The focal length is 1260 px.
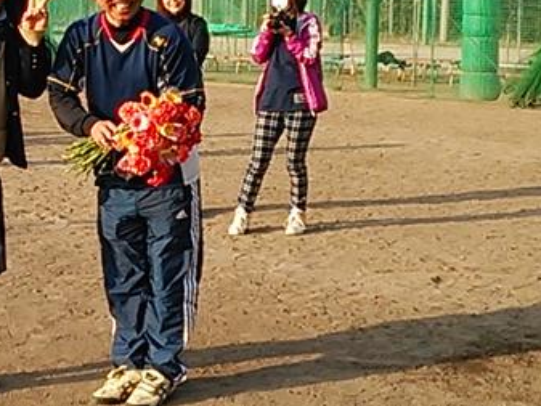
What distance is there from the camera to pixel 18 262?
864cm

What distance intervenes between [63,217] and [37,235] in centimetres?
74

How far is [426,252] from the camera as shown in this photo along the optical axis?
31.1ft

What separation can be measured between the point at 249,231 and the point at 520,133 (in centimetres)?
757

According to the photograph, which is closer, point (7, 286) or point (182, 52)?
point (182, 52)

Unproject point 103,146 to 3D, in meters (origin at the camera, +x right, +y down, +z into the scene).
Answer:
(-0.73, -0.25, 5.52)

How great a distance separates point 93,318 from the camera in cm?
728

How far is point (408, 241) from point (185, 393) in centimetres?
406

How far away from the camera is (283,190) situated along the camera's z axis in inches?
470

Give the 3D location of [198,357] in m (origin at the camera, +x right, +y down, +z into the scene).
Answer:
(-0.38, 0.81, 6.69)

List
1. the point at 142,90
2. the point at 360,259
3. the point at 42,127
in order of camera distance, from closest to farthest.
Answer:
the point at 142,90 < the point at 360,259 < the point at 42,127

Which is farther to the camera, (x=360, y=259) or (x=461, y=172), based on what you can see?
(x=461, y=172)

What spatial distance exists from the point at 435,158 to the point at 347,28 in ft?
36.9

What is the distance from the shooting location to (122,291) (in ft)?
19.3

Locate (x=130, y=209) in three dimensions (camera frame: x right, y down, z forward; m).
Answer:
(-0.63, 0.03, 5.73)

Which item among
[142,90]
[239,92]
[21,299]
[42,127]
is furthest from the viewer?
[239,92]

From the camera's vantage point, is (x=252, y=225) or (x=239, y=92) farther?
(x=239, y=92)

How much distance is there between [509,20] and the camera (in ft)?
71.5

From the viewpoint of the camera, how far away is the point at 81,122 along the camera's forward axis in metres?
5.62

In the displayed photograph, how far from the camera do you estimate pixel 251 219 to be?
1042 centimetres

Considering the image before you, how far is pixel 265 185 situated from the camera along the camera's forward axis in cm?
1221

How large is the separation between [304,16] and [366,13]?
45.1ft

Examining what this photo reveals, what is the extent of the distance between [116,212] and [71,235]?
398cm
